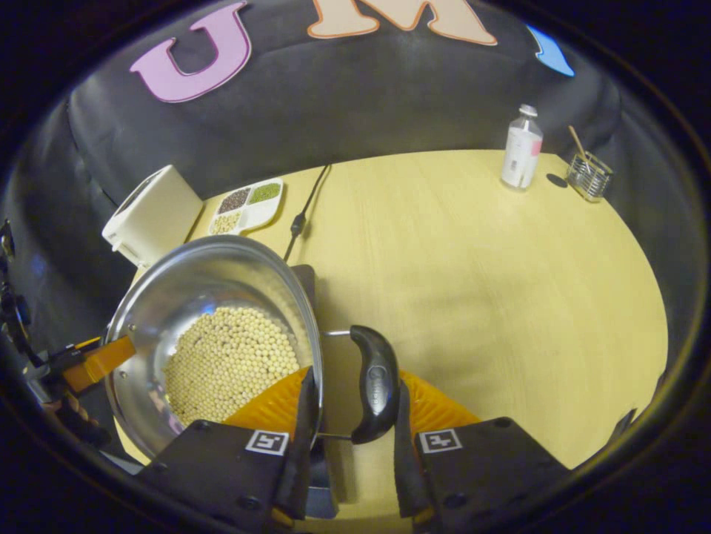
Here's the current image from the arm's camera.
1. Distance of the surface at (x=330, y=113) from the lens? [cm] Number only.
36.4
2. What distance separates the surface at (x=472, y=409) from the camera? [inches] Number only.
6.9
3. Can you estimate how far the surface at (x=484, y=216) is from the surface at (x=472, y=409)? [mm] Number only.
301
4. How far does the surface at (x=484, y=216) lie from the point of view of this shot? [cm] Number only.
32.4
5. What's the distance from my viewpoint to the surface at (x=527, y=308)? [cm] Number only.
22.7
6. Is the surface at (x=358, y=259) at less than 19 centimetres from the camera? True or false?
False
